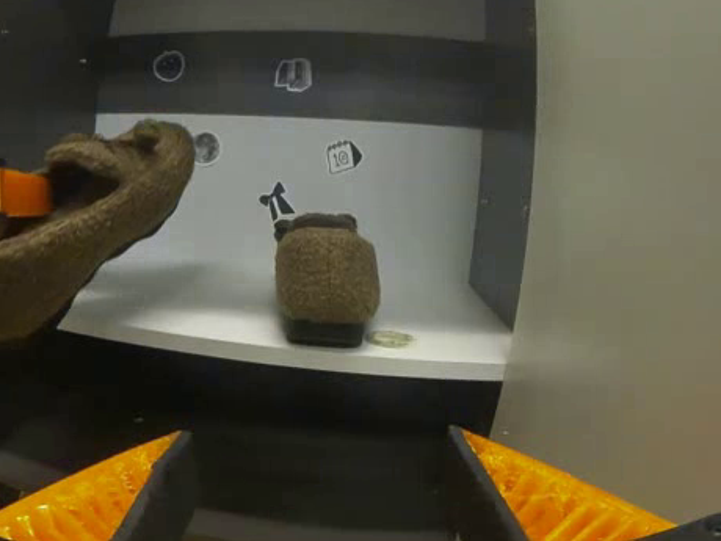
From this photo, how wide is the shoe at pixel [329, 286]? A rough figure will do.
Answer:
About 0.07 meters
